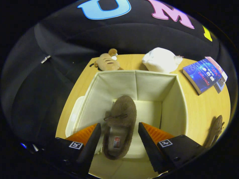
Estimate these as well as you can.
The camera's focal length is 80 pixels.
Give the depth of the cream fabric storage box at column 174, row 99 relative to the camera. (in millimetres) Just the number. 147
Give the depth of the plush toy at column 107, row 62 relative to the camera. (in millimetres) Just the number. 399
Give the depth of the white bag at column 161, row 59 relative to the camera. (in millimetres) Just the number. 273
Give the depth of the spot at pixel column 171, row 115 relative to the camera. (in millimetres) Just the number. 150
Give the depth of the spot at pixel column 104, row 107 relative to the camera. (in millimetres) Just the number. 209
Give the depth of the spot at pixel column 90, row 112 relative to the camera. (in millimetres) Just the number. 153
